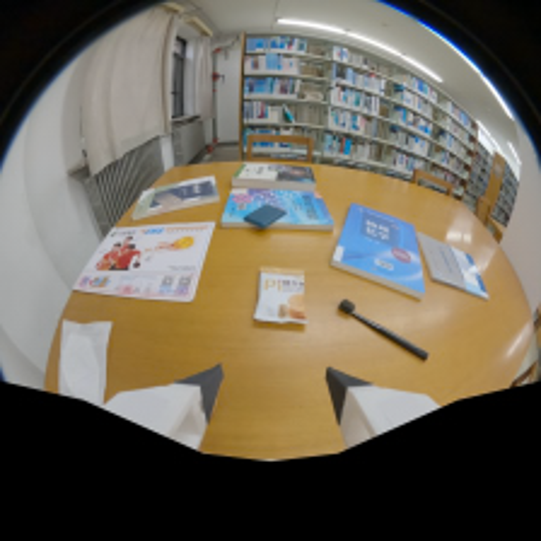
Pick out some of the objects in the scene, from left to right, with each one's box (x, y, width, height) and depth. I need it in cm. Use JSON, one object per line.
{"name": "white magazine", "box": [72, 222, 143, 80], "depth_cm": 37.7}
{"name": "metal radiator", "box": [85, 138, 79, 96], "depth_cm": 116.0}
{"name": "metal radiator", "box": [171, 116, 34, 51], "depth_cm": 257.5}
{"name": "blue book", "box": [220, 188, 113, 44], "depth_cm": 51.1}
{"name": "wooden chair", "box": [246, 133, 68, 29], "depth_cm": 104.6}
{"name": "white snack packet", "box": [254, 268, 53, 56], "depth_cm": 32.3}
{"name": "blue book", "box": [331, 203, 94, 96], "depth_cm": 42.3}
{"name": "black toothbrush", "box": [338, 299, 89, 61], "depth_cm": 30.7}

